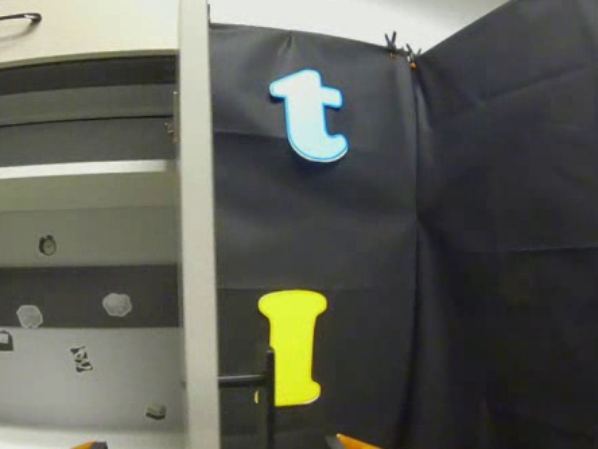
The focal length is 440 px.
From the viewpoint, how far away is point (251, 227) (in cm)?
82.5

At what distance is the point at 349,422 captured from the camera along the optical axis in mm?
833

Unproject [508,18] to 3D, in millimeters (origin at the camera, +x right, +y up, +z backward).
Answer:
(492, 514, -780)

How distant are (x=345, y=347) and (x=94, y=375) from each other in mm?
498

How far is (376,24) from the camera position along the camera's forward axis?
3.625 ft

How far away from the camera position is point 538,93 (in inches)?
28.27

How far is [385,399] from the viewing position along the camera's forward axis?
0.879 metres

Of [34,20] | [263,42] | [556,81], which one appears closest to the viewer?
[34,20]

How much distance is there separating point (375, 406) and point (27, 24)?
3.236ft

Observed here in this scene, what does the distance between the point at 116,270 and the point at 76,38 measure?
406 mm

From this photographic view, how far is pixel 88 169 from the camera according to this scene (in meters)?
0.406

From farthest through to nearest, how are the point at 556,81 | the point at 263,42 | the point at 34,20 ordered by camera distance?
the point at 263,42
the point at 556,81
the point at 34,20

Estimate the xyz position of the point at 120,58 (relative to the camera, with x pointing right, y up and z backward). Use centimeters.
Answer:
(-18.5, 21.1, -41.3)

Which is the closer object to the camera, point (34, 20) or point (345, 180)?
point (34, 20)

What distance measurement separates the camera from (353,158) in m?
0.950

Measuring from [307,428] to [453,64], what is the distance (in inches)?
38.82

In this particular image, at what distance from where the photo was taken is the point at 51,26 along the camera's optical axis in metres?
0.380

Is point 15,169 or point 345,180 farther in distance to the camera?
point 345,180

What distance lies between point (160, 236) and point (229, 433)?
0.453m

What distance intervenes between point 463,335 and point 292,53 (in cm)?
79.5

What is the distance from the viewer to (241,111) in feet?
2.837

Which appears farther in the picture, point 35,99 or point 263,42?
point 263,42

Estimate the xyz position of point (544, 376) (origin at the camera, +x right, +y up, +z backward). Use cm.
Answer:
(45.0, -28.4, -63.1)
